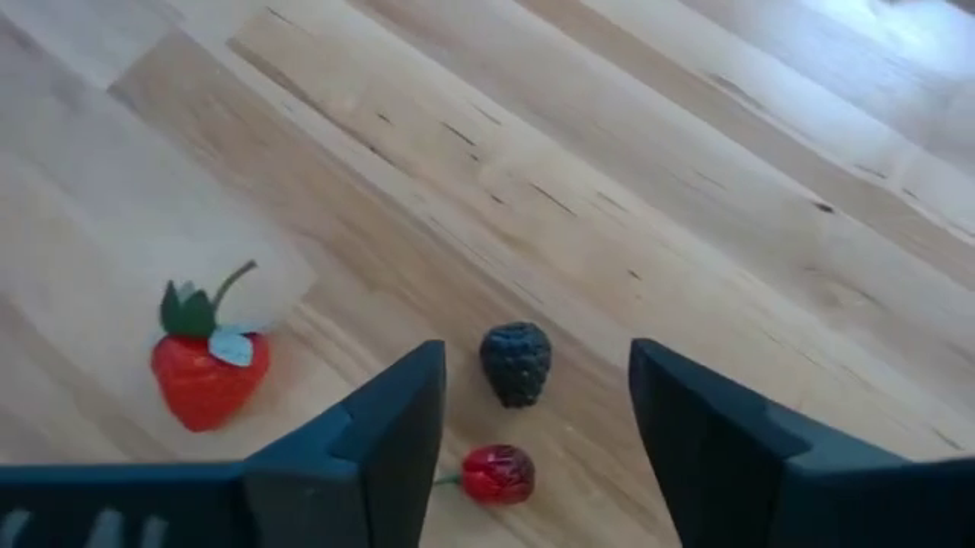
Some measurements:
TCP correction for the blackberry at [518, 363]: left 4 mm, down 23 mm
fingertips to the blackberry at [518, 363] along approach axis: 39 mm
